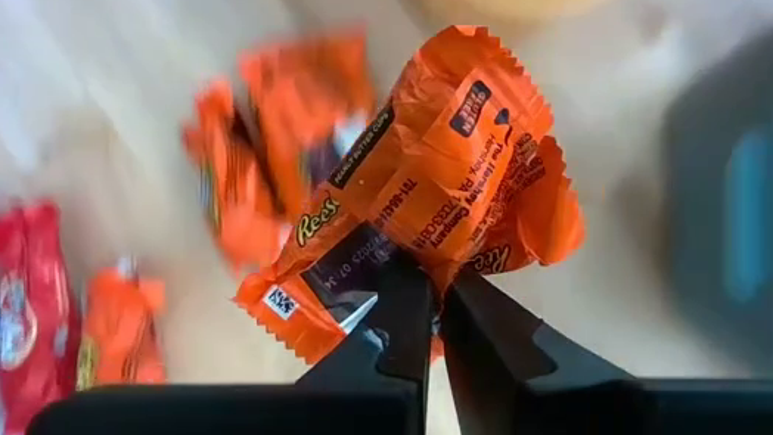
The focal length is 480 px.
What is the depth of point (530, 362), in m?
0.063
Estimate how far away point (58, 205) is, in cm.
20.0
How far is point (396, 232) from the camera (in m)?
0.095
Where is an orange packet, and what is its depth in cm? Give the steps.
Position in the image: (121, 360)
Opposite edges: (85, 324), (153, 322)
Size in the image = sqrt((153 - 85)^2 + (324 - 322)^2) = 68 px
Actual size ≈ 2.5 cm
Depth = focal length * actual size / size in the image = 480 * 2.5 / 68 = 17.6 cm
